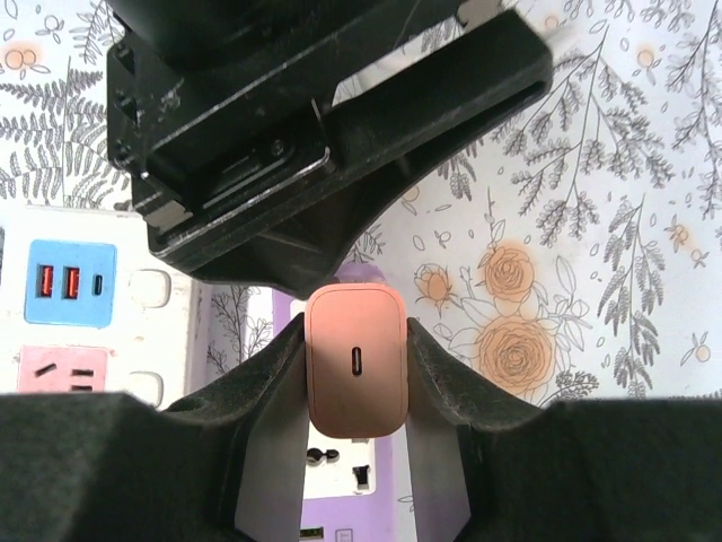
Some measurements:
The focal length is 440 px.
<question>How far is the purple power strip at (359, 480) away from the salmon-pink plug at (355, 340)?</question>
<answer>~9.6 cm</answer>
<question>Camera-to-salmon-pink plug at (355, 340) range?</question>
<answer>~12.0 cm</answer>
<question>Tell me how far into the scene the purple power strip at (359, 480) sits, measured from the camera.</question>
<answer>~18.6 cm</answer>
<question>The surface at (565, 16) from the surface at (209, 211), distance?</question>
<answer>~22.8 cm</answer>
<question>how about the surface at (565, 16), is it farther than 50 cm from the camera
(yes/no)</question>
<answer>no</answer>
